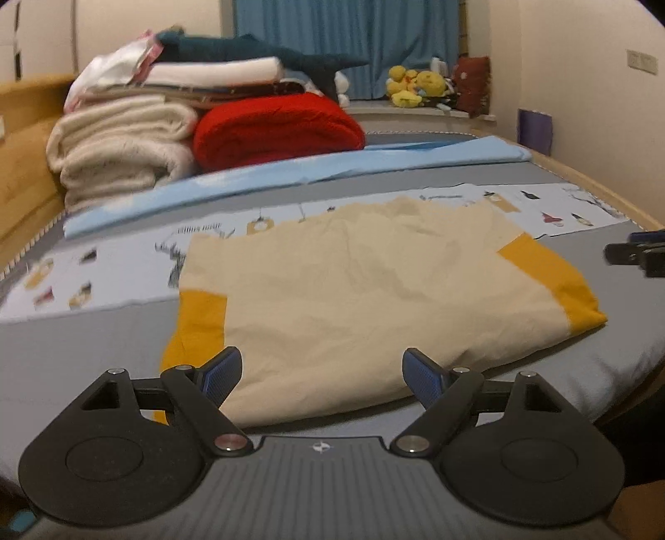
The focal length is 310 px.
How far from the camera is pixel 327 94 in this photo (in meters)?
1.05

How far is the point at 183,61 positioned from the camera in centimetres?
84.3

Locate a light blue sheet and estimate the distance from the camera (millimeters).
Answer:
(290,174), 867 millimeters

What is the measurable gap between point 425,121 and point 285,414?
1.61 m

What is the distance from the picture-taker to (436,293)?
13.03 inches

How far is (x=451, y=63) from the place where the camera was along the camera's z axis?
1.73 meters

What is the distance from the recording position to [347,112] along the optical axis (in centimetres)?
135.7

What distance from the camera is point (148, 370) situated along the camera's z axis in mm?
334

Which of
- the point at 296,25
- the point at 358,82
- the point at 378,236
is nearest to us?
the point at 378,236

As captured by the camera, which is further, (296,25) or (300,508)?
(296,25)

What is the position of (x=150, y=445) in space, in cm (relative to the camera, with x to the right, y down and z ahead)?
(-3.8, 3.7, 5.2)

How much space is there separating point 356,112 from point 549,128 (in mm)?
1070

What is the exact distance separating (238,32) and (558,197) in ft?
6.61

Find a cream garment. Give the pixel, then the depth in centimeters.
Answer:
[353,287], 37.2 centimeters

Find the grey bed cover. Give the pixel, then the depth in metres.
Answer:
[82, 352], 0.355 metres

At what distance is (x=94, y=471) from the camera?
0.04 m

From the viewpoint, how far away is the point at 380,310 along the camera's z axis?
1.087ft

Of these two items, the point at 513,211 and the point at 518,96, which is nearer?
the point at 513,211

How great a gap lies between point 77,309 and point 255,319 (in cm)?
39.5

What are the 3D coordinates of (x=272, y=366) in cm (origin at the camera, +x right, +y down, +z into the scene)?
(-5.1, 8.7, 29.4)
